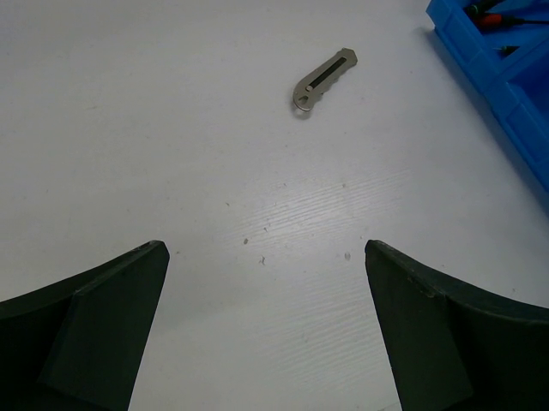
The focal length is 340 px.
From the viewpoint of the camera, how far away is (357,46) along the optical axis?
0.46m

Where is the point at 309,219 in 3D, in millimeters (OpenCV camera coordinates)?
(35, 10, 366)

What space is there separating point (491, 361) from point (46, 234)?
0.39m

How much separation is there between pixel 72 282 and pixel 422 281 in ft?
0.33

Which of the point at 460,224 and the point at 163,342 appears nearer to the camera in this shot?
the point at 163,342

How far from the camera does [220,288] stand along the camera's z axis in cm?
33.4

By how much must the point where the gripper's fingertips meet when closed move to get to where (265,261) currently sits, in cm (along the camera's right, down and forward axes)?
(-0.6, 3.6, 19.6)

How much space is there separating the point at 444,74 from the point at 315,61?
179 mm

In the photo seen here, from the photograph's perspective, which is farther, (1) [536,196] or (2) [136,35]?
(2) [136,35]

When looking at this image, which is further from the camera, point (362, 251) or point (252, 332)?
point (362, 251)

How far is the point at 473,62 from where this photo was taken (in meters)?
0.42

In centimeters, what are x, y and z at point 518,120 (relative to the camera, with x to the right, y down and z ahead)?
(28.1, -10.5, 38.6)

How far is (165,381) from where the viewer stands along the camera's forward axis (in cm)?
30.0

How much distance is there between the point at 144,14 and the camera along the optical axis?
462 millimetres

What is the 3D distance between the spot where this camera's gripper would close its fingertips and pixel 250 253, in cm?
20.2

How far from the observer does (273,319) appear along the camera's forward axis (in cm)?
32.6

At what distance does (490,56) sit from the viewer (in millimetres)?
398

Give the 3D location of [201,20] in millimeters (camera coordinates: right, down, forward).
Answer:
(-106, -266, 465)

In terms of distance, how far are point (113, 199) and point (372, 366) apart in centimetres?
31.4

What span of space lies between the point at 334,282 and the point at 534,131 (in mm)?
282

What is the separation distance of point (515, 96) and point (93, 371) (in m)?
0.47

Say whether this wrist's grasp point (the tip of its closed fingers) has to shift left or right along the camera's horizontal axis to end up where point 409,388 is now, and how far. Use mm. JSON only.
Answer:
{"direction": "right", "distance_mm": 47}

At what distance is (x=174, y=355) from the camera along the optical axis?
12.15 inches

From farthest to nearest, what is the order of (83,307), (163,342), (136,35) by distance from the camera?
(136,35) → (163,342) → (83,307)

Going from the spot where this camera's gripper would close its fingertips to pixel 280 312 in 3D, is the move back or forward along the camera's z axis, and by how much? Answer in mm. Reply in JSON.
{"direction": "forward", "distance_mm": 179}

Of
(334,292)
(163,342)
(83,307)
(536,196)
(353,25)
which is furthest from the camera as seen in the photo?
(353,25)

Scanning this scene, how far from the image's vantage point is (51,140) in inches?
15.05
